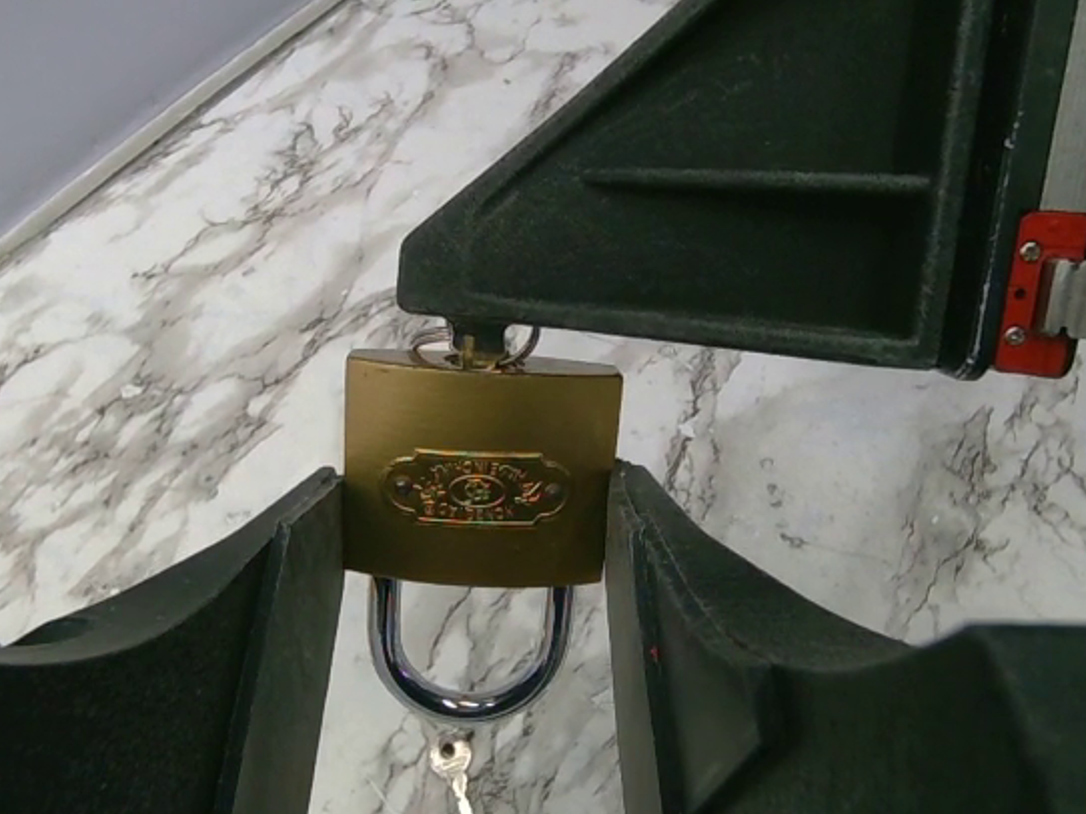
Operator: At a constant speed, which of the silver key near column 451, row 752 or the brass padlock would the camera reach later if heading straight for it?
Robot: the silver key
Operator: A gripper starting at the camera moves straight at a fixed speed. Which of the silver key near column 451, row 752 or the brass padlock takes more time to reach?
Robot: the silver key
